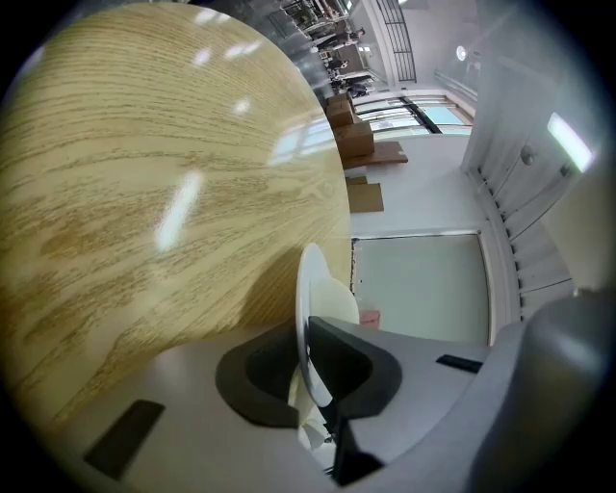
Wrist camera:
* **farther from lens, the point at x=405, y=208 or the point at x=298, y=161:** The point at x=405, y=208
* **depth of the point at x=375, y=132:** 3.11 m
* **the point at x=378, y=144 depth from viewpoint:** 2.23 m
* **Euclidean the point at x=405, y=208–the point at x=298, y=161:** 2.41 m
* **the point at x=226, y=270 distance from viewpoint:** 0.07 m
* **distance camera to the point at x=360, y=168:** 2.32 m
* **estimated depth of the point at x=209, y=167:** 0.06 m
